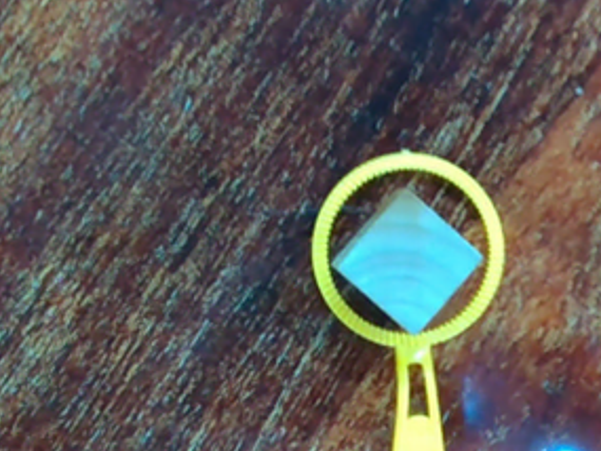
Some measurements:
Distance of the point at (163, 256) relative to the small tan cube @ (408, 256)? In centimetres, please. 8 cm.
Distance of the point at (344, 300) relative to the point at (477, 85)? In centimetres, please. 8 cm.
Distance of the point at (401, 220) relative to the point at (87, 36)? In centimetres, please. 11 cm.
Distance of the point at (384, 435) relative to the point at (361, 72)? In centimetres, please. 11 cm.
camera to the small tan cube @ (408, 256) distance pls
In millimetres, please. 266 mm.
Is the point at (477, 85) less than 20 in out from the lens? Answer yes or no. Yes.
